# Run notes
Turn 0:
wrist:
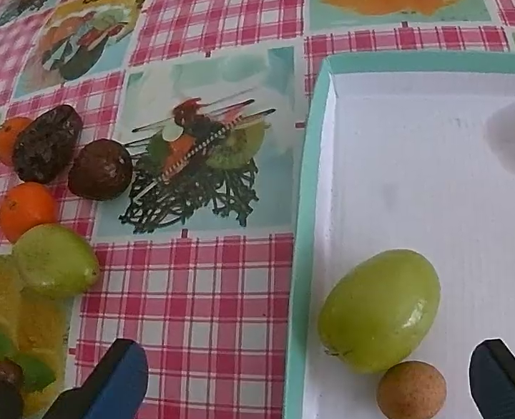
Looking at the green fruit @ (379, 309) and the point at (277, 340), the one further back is the point at (277, 340).
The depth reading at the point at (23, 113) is 12.3 inches.
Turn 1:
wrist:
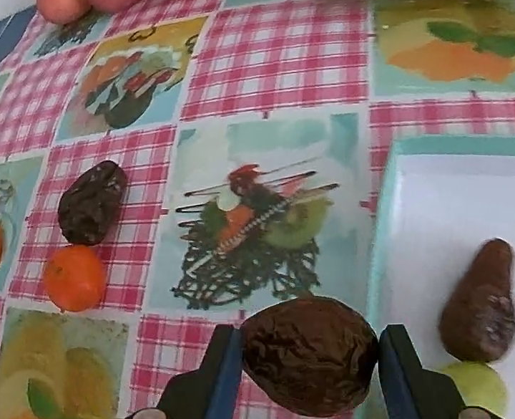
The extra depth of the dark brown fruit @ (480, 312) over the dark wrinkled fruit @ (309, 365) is 1.9 inches.
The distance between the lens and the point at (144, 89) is 12.4 inches.
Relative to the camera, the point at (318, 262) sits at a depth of 8.5 inches.
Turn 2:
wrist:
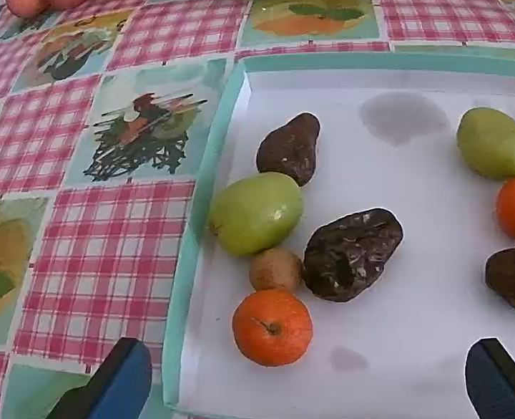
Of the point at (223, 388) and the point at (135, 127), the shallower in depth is the point at (223, 388).
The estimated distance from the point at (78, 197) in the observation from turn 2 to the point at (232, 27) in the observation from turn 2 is 7.7 inches.
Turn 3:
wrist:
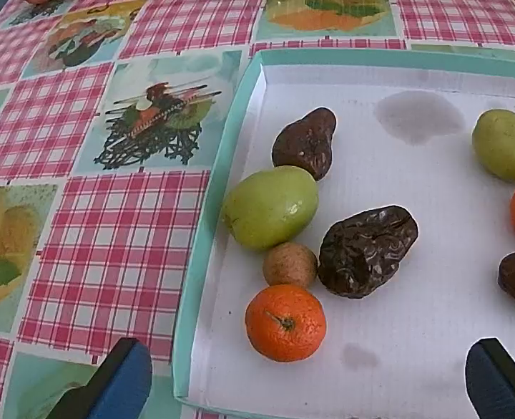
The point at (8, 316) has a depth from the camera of 9.7 inches.
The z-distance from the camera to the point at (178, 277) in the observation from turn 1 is 9.4 inches.
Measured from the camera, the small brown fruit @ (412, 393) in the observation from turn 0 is 5.7 inches away.
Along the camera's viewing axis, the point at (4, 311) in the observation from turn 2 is 10.1 inches out.
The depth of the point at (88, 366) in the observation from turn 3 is 8.7 inches.
